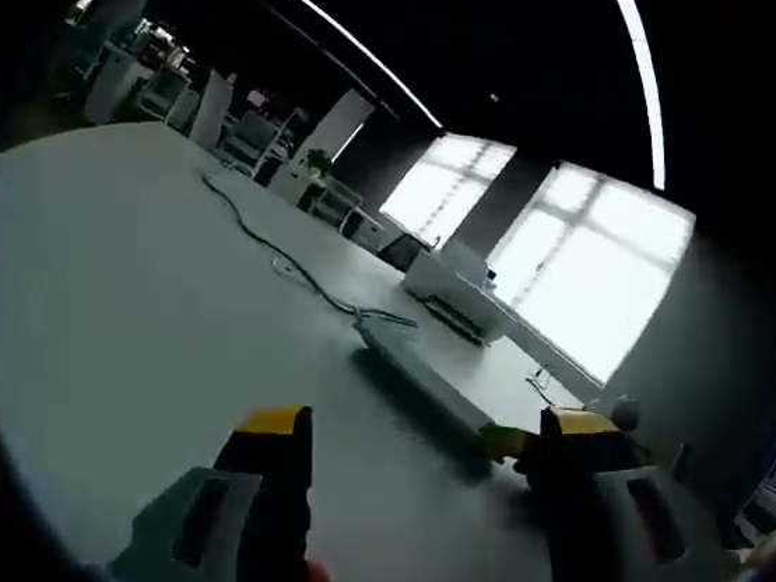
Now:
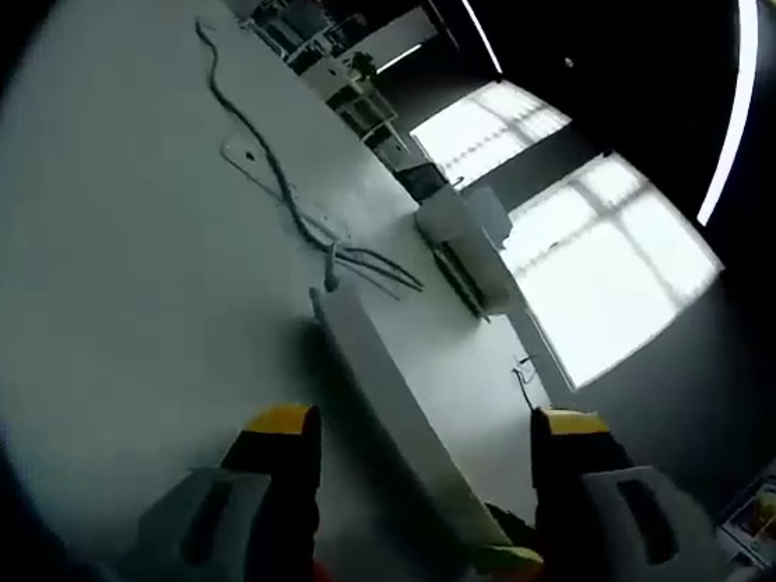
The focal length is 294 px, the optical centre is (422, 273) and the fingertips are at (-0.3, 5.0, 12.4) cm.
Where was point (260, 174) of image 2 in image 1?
[299, 278]
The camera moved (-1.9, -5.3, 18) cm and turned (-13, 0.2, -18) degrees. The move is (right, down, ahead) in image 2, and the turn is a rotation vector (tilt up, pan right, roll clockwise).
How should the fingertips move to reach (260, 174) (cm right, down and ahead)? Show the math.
In image 1: (299, 278)
Lens distortion: too large to triangulate
Estimated depth ≈ 23.3 cm
Right of the camera ≈ -15.1 cm
Down from the camera ≈ -9.2 cm
Offset = (right, down, depth) - fingertips = (-15.1, -9.2, 23.3) - (-0.3, 5.0, 12.4) = (-14.8, -14.2, 10.9) cm
Is that point where the fingertips would close? no
